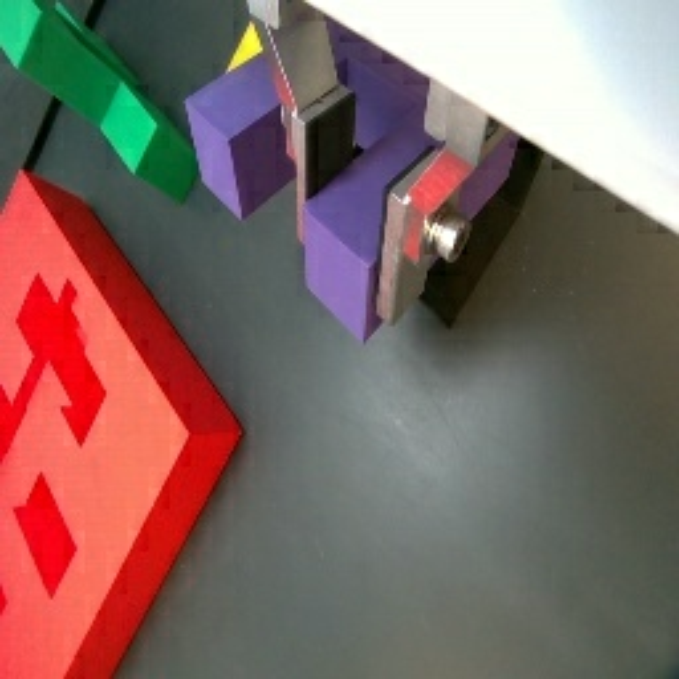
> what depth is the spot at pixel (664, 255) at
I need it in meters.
0.191 m
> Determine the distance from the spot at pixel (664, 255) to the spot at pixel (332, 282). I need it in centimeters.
15.9 cm
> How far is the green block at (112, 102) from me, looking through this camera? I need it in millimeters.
293 mm
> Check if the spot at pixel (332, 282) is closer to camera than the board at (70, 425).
yes
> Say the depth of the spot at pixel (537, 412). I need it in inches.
8.1 in
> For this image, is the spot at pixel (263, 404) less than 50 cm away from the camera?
yes
